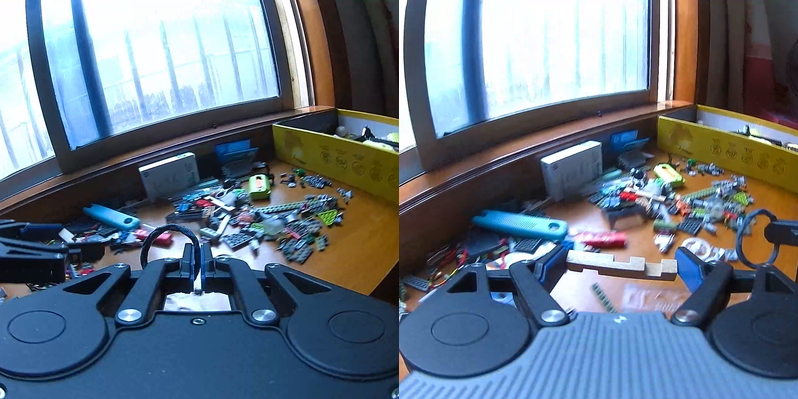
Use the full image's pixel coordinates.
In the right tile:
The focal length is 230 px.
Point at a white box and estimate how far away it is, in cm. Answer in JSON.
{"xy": [572, 169], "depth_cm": 40.0}
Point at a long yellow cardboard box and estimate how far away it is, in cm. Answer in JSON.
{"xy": [751, 152], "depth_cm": 46.1}
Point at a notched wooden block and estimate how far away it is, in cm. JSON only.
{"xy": [621, 266], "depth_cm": 13.8}
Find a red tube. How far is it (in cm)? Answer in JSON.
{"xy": [601, 239], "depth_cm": 30.2}
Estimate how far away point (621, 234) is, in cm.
31.0
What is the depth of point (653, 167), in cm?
52.1
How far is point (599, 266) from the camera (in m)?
0.139
